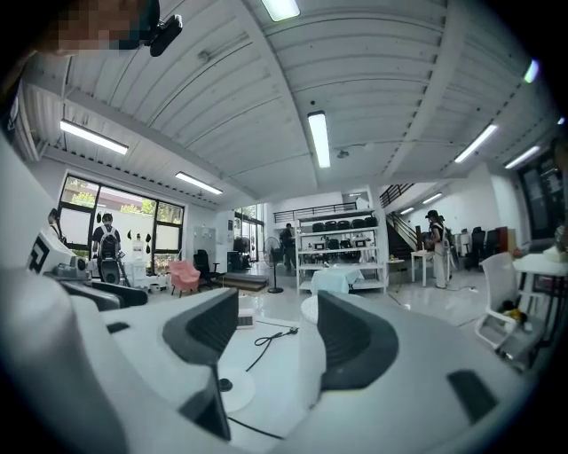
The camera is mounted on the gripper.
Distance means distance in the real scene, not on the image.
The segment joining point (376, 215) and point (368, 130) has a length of 6 ft.
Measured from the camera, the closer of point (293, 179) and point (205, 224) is point (293, 179).
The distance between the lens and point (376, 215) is 9 ft.
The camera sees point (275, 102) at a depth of 4 ft.
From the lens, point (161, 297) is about 8 ft away.
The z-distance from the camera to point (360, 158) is 8 ft.
